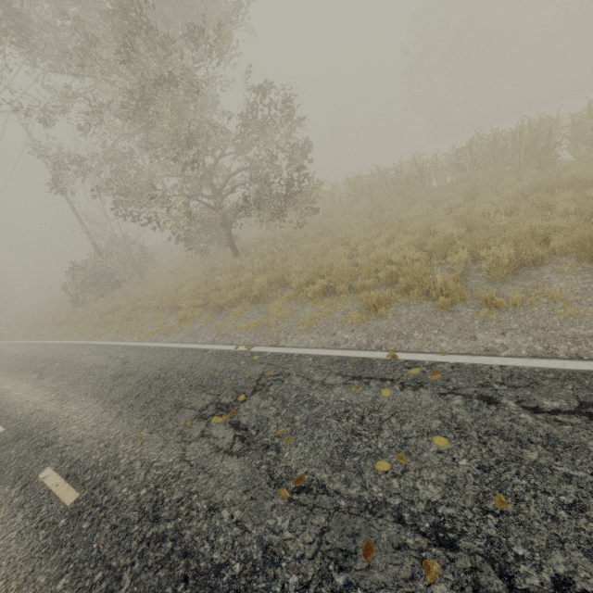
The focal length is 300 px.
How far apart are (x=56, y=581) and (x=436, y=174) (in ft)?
59.3

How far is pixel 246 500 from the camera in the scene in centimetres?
331

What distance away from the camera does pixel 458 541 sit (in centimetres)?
235

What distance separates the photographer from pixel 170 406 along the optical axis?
557cm

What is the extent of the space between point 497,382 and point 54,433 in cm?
819

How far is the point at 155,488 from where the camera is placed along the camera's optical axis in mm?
3934

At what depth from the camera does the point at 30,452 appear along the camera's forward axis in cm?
590

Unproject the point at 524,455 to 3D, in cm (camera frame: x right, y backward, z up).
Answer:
(211, -274, -147)

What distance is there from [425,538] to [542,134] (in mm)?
13487

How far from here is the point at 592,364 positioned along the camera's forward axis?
11.0 ft

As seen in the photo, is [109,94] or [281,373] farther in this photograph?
[109,94]

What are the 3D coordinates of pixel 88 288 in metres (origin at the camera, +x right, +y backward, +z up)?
(-14.04, -20.02, 0.53)

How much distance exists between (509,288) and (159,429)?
665 cm

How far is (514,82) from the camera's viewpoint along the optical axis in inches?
1363

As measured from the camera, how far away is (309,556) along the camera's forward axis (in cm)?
262

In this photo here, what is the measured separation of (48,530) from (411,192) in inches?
576

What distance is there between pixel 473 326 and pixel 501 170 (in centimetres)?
1185

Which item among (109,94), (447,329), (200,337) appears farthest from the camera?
(109,94)

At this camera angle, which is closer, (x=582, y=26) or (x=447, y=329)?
(x=447, y=329)

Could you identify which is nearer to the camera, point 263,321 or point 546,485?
point 546,485

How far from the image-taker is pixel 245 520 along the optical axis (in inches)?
123

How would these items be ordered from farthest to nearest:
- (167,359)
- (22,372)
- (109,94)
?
(22,372) → (109,94) → (167,359)
